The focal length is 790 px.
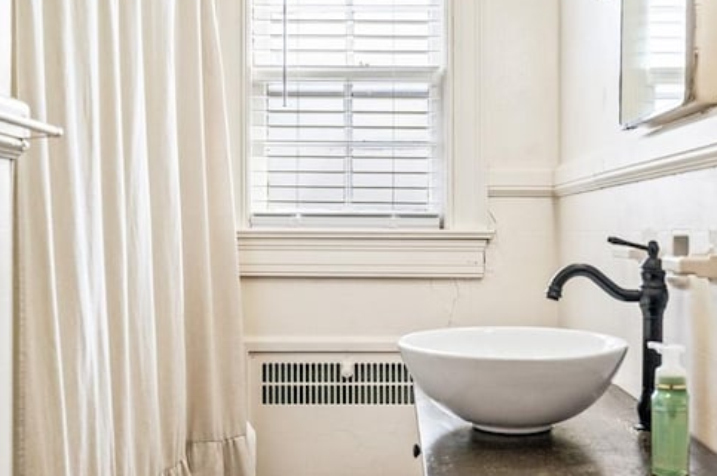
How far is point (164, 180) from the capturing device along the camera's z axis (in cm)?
193

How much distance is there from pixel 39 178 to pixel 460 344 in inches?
34.2

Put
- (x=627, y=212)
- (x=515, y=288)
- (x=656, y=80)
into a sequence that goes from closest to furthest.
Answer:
(x=656, y=80) < (x=627, y=212) < (x=515, y=288)

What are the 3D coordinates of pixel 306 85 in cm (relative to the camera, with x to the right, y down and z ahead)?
(-16, -47, 248)

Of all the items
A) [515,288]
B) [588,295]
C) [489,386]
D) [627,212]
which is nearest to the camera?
[489,386]

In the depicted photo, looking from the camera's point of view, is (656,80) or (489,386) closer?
(489,386)

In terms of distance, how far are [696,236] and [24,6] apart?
3.87 ft

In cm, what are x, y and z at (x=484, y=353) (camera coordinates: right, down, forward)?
(26, 24, 165)

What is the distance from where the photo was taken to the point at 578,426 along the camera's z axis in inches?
54.8

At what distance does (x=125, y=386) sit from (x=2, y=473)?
45cm

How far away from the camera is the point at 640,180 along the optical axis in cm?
161

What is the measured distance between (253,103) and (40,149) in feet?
3.83

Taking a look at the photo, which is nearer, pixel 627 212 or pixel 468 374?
pixel 468 374

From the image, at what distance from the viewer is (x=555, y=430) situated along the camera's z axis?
136 cm

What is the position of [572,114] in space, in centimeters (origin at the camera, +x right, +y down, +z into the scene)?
(61, -35, 225)

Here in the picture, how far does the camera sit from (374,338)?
2.38 metres

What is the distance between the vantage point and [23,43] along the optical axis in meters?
1.32

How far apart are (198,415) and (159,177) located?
67 centimetres

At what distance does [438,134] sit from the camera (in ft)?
8.14

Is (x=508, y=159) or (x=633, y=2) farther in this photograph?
(x=508, y=159)

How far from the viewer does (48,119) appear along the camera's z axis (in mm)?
1399

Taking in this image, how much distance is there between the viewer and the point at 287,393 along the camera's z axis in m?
2.38

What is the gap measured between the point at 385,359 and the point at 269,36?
1054mm
